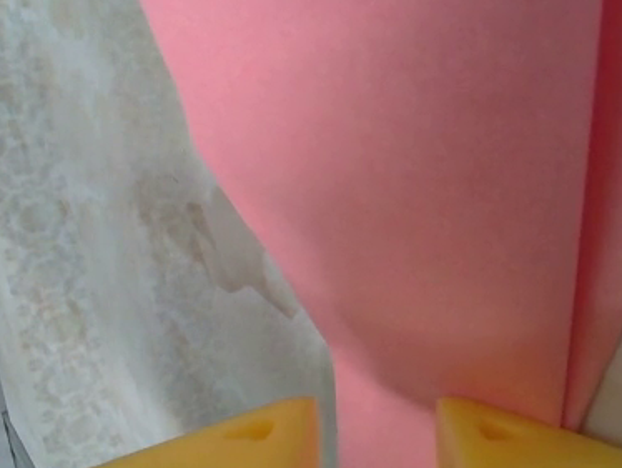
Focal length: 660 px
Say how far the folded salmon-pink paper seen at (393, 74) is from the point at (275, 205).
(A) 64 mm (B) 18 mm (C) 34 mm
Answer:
(C) 34 mm
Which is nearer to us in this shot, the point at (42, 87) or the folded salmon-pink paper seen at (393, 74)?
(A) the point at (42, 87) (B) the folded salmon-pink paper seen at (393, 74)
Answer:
(B) the folded salmon-pink paper seen at (393, 74)
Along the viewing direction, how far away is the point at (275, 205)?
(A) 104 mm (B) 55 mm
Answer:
(A) 104 mm
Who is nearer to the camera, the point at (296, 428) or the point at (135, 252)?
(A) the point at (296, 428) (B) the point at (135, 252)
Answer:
(A) the point at (296, 428)
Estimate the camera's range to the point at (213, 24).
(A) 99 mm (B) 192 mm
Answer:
(A) 99 mm
